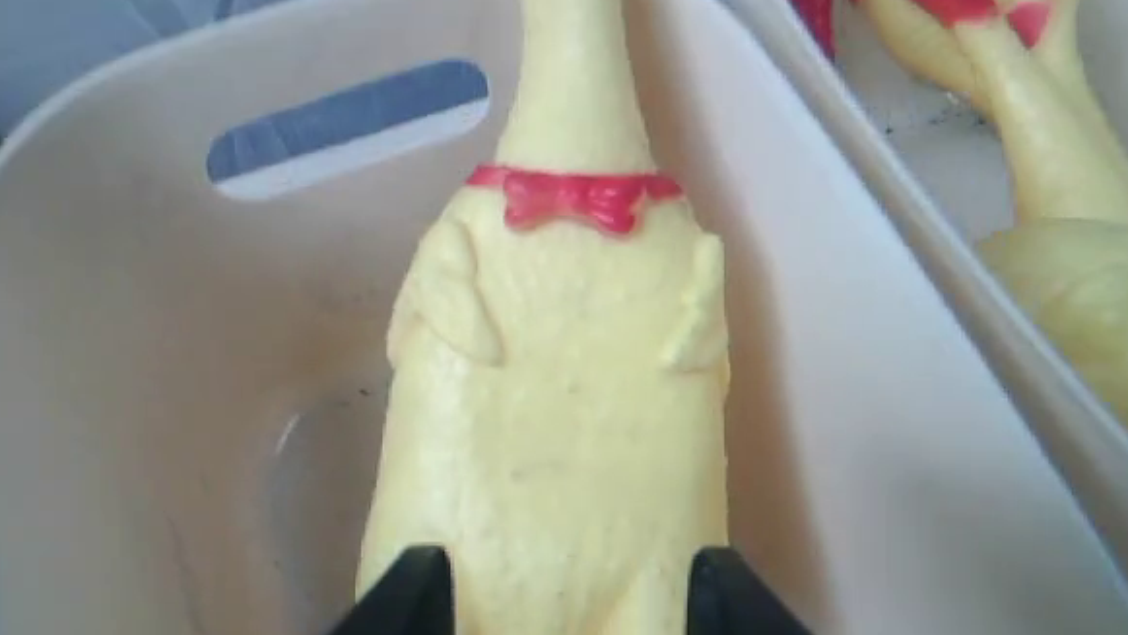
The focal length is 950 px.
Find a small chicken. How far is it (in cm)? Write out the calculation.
Position in the image: (552, 445)
Endpoints: (393, 381), (723, 410)
Span in pixels = sqrt((723 - 393)**2 + (410 - 381)**2) = 331 px
True span ~ 7.8 cm
Distance = focal length * true span / span in pixels = 950 * 7.8 / 331 = 22.4 cm
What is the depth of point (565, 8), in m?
0.208
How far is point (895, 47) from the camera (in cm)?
29.7
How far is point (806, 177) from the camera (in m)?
0.213
